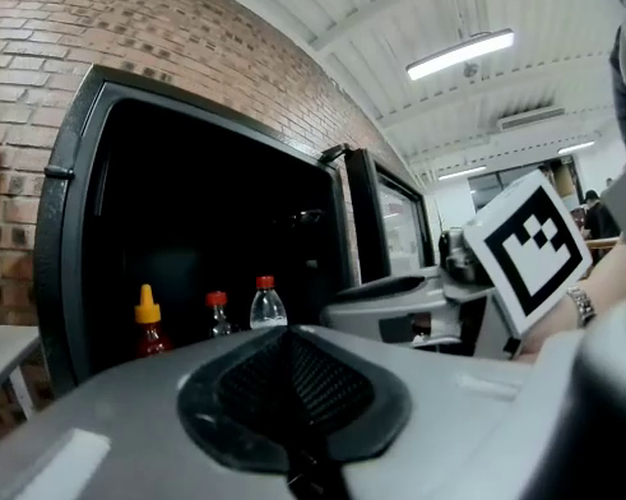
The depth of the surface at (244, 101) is 61.9 centimetres.
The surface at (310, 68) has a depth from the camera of 110.3 centimetres.
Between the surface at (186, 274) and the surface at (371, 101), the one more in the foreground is the surface at (186, 274).
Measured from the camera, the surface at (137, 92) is 9.2 centimetres away.
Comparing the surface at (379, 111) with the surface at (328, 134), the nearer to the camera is the surface at (328, 134).
